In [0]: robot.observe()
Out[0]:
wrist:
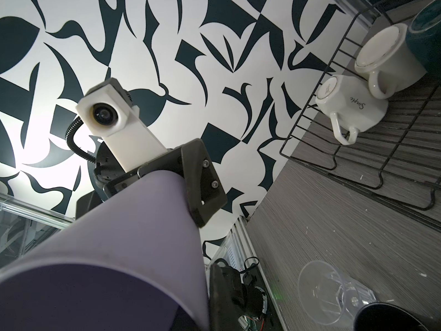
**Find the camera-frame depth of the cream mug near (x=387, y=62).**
Depth: 336 mm.

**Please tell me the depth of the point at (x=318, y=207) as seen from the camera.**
About 466 mm.

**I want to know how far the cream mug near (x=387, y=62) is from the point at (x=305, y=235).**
About 354 mm apart.

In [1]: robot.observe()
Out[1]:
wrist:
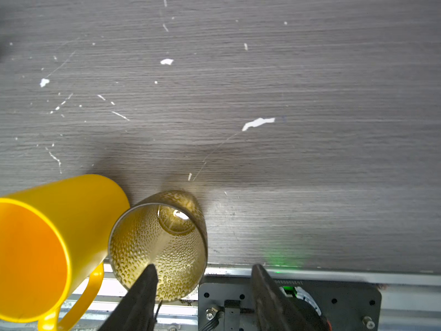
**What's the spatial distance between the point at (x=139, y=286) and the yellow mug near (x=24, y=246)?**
154 mm or so.

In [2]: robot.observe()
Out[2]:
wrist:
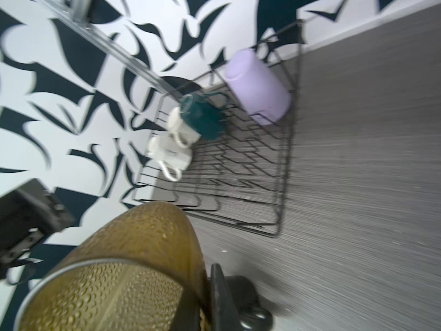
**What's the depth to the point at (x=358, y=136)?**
The point at (x=358, y=136) sits about 317 mm away.

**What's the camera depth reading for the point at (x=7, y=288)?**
That's 457 mm.

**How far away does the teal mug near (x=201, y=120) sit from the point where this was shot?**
441 mm, roughly.

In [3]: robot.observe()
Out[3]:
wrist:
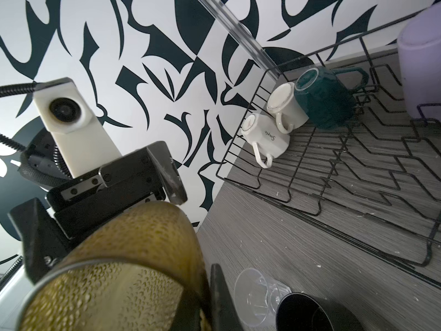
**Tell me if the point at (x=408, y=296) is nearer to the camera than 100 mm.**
nope

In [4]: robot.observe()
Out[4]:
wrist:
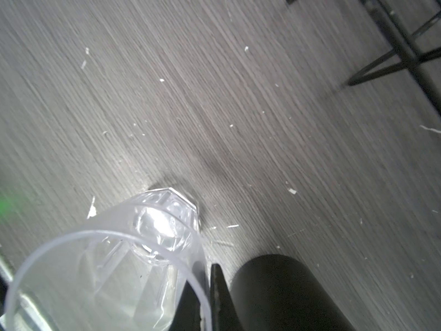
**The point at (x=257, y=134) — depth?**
150 mm from the camera.

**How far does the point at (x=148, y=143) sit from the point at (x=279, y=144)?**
Just about 107 mm.

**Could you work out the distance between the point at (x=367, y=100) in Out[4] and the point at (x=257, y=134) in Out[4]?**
84 mm

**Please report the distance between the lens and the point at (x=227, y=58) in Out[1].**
The point at (x=227, y=58) in Out[1] sits about 183 mm away.

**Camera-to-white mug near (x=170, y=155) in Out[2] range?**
Approximately 501 mm.

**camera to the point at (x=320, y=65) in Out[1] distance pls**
Roughly 186 mm from the viewpoint.

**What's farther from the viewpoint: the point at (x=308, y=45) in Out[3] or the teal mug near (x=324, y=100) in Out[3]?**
That would be the point at (x=308, y=45) in Out[3].

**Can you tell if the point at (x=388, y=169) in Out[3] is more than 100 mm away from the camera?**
yep

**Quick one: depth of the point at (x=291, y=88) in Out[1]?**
About 188 mm from the camera.

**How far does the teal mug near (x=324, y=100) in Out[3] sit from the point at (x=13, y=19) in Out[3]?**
Somewhere around 724 mm.

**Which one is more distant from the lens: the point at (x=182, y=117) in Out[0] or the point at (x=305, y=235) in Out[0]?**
It's the point at (x=182, y=117) in Out[0].

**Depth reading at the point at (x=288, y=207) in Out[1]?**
About 204 mm.

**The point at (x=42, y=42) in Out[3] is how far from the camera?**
The camera is 438 mm from the point at (x=42, y=42) in Out[3].

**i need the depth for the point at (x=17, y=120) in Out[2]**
467 mm or so.

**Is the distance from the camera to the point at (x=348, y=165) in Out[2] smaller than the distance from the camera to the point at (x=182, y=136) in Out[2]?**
yep

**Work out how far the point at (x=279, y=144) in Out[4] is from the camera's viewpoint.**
It's about 151 mm away.

